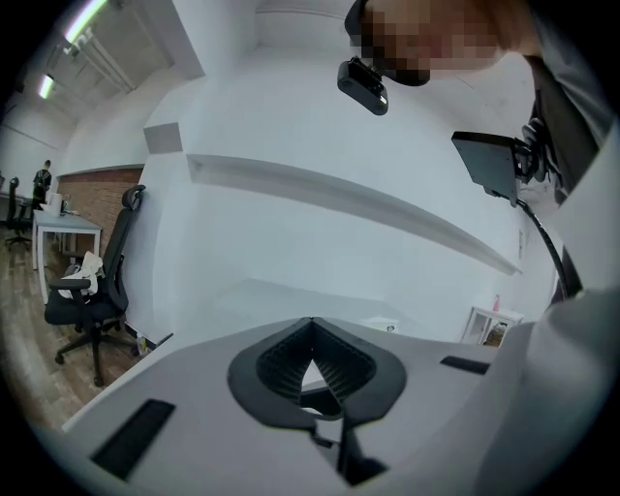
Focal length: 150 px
> what depth is the spot at pixel x=213, y=201 at
Report lengths in centimeters.
approximately 87.8 cm
> From the camera, how far is the spot at pixel x=376, y=258, in centimeters?
approximately 101.1 cm
> From the camera, how far is the spot at pixel x=325, y=210, in centimeters?
approximately 96.2 cm
> What is the distance between the camera and the spot at pixel x=315, y=261, in centimeters?
approximately 96.8 cm
> Does the spot at pixel x=268, y=208 appear deeper in the image than the spot at pixel x=283, y=149?
yes
> Depth of the spot at pixel x=351, y=265 from the viewer, in centimeters?
approximately 99.5 cm
